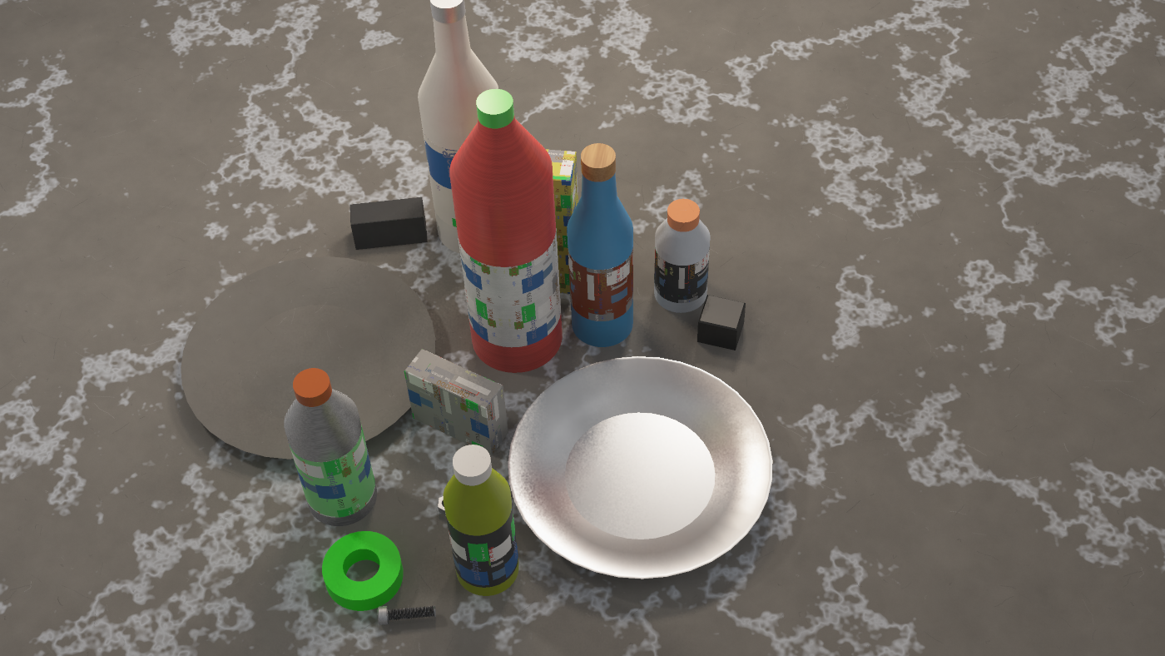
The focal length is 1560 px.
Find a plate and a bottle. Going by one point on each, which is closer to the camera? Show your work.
Plate: pixel (640, 467), depth ~ 141.0 cm
Bottle: pixel (480, 524), depth ~ 124.5 cm
Depths: 124.5 < 141.0
Closer: bottle
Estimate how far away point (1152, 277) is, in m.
1.54
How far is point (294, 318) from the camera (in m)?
1.53
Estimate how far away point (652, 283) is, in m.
1.55
